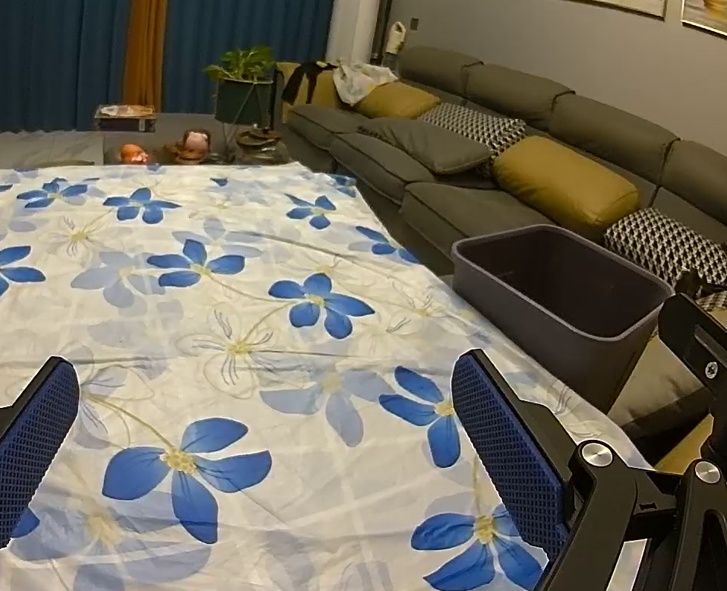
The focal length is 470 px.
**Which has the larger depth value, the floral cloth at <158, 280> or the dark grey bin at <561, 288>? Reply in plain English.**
My answer is the dark grey bin.

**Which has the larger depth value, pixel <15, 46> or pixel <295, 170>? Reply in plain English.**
My answer is pixel <15, 46>.

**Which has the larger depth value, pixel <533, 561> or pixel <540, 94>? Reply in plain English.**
My answer is pixel <540, 94>.

